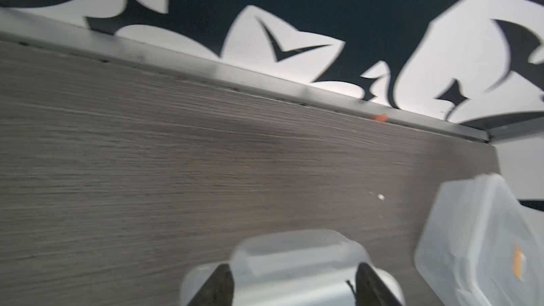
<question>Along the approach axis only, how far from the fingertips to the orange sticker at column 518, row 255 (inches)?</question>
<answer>6.3 inches more.</answer>
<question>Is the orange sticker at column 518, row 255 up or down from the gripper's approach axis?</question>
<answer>You'd move down.</answer>
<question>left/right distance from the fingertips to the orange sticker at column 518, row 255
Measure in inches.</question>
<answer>It's 12.8 inches to the right.</answer>
